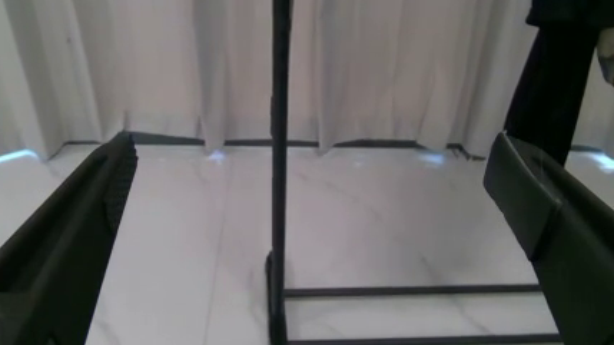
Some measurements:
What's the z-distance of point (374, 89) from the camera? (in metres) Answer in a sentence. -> Point (374, 89) lies at roughly 1.604 m from the camera.
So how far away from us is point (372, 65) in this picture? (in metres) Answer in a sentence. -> Looking through the camera, point (372, 65) is about 1.558 m away.
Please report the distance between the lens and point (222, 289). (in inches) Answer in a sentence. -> Relative to the camera, point (222, 289) sits at a depth of 41.8 in.
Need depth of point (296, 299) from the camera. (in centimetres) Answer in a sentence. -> The z-distance from the camera to point (296, 299) is 105.9 cm.
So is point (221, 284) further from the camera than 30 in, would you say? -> Yes.
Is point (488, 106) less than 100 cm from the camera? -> No.
